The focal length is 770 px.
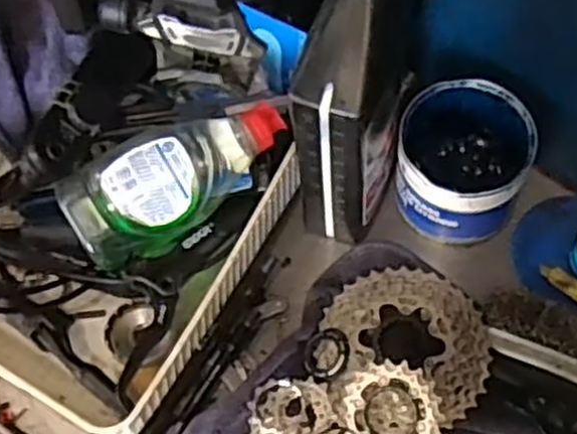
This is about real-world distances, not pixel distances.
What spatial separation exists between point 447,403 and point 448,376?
0.019 m

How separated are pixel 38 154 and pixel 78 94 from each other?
53 millimetres

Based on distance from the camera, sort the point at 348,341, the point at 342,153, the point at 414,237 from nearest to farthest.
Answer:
the point at 342,153 < the point at 348,341 < the point at 414,237

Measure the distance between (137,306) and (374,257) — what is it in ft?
0.609

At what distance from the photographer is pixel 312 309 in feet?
1.964

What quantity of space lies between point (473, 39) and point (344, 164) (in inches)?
6.65

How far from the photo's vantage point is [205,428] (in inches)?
21.44

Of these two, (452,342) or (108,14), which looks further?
(452,342)

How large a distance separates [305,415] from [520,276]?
0.674 feet

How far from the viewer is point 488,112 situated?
2.047ft

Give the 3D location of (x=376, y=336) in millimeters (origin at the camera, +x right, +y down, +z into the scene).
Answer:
(66, 89, 570)

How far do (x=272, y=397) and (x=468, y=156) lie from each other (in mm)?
254

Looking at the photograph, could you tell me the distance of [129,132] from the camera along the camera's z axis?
58.7 centimetres

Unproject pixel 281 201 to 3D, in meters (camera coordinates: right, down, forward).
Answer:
(-0.005, -0.012, 0.629)

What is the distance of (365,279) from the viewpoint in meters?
0.606

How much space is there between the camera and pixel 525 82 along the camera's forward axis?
1.961 feet

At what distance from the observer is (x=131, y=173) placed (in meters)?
0.544

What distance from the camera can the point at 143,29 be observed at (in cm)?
39.7

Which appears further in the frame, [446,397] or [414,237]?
[414,237]

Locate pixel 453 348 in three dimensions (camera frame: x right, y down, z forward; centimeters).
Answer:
(12.2, 9.7, 55.9)

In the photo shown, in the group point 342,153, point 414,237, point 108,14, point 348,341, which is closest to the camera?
point 108,14

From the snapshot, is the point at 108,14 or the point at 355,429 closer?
the point at 108,14

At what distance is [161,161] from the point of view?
54.6cm
